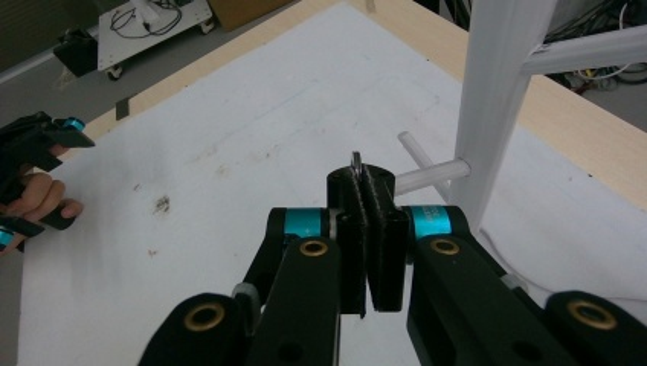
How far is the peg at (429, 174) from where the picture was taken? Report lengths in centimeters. 12.7 centimeters
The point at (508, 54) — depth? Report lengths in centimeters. 9.0 centimeters
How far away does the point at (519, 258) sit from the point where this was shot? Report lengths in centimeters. 24.1 centimeters
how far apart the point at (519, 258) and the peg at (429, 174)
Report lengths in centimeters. 16.4 centimeters
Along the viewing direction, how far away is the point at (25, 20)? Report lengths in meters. 2.088 meters
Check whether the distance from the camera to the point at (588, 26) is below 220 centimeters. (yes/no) yes
